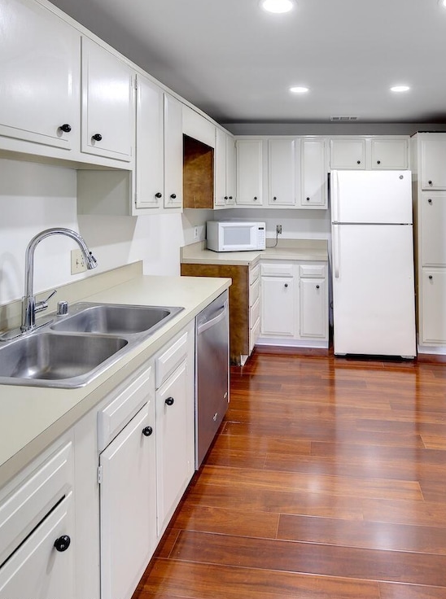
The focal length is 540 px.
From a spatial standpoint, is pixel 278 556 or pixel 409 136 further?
pixel 409 136

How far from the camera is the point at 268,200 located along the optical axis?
5.51m

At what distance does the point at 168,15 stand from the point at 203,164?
1.98m

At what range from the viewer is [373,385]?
13.8ft

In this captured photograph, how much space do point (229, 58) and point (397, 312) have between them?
9.11 ft

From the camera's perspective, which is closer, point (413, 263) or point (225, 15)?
point (225, 15)

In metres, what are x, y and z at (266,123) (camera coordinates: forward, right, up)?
(5.69, 0.47, 1.89)

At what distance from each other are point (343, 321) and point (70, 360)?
11.2 ft

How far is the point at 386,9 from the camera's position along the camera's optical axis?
243 centimetres

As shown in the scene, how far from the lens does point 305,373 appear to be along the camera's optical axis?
4511mm

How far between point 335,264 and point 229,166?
1395 millimetres

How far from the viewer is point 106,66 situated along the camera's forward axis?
2.19 metres

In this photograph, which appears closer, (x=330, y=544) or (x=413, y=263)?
(x=330, y=544)

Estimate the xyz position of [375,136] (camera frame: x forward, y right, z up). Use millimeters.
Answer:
(5267, 1508, 1613)

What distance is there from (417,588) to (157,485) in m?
1.00

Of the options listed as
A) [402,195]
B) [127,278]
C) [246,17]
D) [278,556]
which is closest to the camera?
[278,556]

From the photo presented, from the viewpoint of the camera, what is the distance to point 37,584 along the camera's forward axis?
1.12 metres

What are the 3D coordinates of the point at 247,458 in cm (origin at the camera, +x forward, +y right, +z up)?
(295, 14, -87)

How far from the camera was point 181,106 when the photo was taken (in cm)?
338

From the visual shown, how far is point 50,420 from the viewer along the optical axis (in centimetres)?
118

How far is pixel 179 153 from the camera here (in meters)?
3.39

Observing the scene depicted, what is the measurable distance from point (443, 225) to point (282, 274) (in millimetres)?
1529

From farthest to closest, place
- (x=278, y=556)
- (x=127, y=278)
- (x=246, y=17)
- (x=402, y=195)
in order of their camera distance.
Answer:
(x=402, y=195), (x=127, y=278), (x=246, y=17), (x=278, y=556)
